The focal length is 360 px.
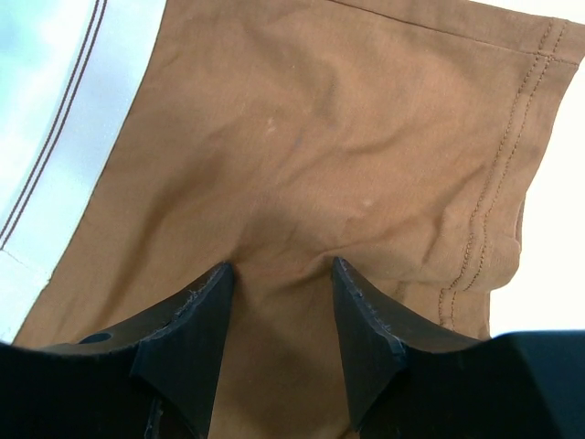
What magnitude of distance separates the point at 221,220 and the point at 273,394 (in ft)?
0.237

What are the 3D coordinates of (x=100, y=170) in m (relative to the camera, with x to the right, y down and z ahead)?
(-0.085, -0.023, 0.158)

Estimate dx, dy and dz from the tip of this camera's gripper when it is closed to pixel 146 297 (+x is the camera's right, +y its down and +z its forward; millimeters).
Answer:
(-58, 13, 4)

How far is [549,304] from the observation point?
0.146 metres

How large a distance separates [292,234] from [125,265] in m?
0.073

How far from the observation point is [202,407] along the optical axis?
10.0cm

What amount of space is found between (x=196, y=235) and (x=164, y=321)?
6.8 centimetres

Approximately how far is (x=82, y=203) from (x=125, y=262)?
0.033m

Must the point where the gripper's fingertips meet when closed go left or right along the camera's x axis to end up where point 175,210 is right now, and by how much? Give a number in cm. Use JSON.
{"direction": "left", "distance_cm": 4.5}

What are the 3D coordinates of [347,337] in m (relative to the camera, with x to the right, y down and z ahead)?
(0.016, 0.035, 0.109)

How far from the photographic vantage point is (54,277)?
15.8cm

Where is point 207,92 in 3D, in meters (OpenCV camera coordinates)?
(-0.037, -0.056, 0.155)

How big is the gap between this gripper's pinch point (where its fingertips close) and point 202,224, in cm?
3.8

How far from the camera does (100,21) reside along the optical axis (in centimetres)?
16.0

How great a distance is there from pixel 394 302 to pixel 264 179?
0.075 metres

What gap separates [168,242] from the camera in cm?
15.3

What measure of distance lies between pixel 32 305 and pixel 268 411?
0.371 ft

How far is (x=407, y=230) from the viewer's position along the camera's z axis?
0.143 metres

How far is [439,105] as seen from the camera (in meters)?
0.146

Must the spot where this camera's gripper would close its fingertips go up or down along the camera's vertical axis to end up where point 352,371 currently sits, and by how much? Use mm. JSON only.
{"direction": "down", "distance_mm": 23}

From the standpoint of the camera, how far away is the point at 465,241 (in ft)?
0.462

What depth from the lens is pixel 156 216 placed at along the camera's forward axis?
0.504 ft
